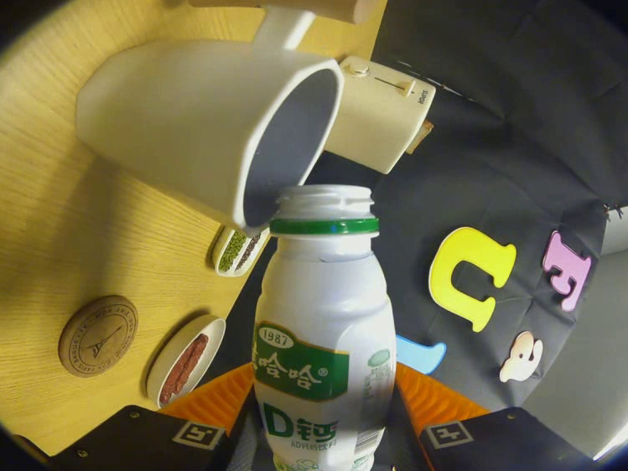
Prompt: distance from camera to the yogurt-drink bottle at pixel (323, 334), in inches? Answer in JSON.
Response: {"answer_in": 3.1}

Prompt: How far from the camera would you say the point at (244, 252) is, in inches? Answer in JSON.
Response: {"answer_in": 16.8}

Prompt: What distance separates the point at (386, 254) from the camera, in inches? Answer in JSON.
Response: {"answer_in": 29.9}

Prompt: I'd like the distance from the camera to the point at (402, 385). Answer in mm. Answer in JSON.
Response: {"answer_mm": 99}

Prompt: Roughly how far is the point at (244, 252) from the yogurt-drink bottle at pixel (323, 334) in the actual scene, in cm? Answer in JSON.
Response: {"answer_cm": 36.7}

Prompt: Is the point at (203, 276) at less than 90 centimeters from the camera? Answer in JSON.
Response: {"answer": true}

